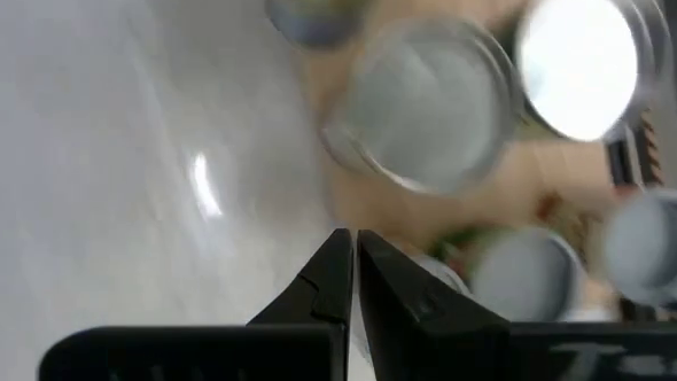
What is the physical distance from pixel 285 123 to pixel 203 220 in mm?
95

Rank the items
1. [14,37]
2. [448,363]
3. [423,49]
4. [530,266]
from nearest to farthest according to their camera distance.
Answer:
[448,363]
[423,49]
[530,266]
[14,37]

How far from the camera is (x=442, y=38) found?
153 millimetres

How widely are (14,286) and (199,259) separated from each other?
0.13m

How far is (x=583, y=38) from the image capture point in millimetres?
161

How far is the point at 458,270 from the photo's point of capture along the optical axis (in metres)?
0.21

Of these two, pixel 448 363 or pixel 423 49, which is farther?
pixel 423 49

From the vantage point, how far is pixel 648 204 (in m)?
0.21

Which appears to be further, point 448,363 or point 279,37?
point 279,37

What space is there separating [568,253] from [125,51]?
31.6cm

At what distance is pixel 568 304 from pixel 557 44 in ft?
0.45

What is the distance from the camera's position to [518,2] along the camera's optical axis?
257 mm

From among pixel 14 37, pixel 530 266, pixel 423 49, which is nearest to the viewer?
pixel 423 49

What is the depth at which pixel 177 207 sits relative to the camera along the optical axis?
0.27m

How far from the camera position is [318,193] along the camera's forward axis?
11.37 inches

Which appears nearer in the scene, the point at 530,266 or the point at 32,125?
the point at 530,266

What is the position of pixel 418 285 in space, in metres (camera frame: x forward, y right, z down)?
(0.073, 0.015, 0.018)

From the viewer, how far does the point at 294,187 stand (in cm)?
28.6

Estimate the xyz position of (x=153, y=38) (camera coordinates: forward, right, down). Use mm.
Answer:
(265, -135, -110)

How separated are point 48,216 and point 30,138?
5.7cm

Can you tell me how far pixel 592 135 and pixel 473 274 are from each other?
0.09 m

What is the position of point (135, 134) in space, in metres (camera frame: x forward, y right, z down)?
(0.267, -0.148, -0.041)

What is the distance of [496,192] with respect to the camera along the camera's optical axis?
26.3 cm
